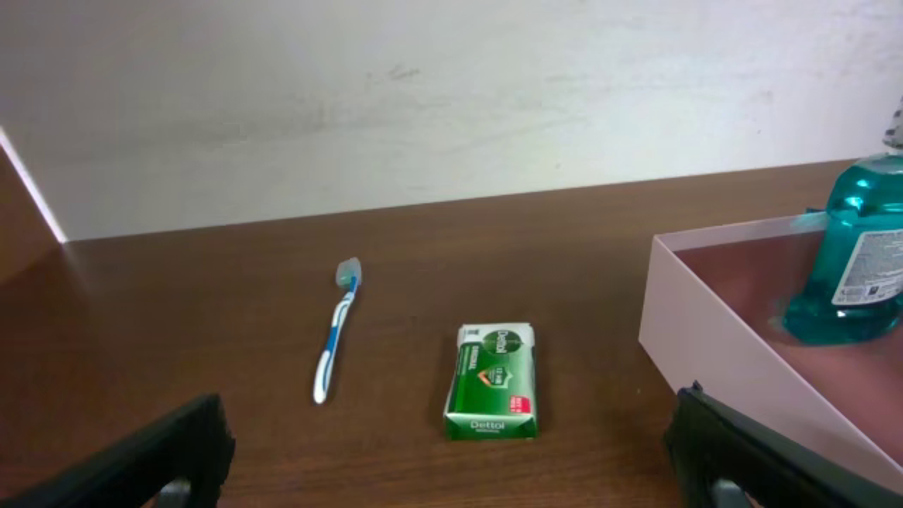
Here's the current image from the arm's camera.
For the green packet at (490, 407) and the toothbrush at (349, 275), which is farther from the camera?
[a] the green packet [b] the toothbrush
b
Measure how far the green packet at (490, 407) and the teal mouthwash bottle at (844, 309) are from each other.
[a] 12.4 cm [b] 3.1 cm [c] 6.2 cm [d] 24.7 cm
d
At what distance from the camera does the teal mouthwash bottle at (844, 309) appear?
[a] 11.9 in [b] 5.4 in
a
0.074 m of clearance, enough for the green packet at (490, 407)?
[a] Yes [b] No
a
